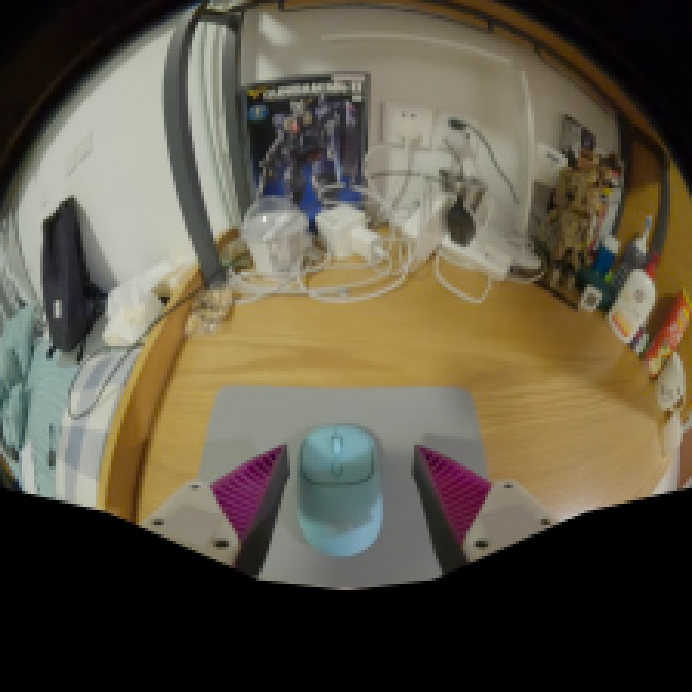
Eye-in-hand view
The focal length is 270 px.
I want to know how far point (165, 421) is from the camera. 23.9 centimetres
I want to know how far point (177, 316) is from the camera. 30.1 centimetres
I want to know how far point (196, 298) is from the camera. 33.1 centimetres
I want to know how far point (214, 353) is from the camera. 29.6 centimetres
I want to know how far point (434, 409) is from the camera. 24.8 centimetres
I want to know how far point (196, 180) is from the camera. 24.5 centimetres
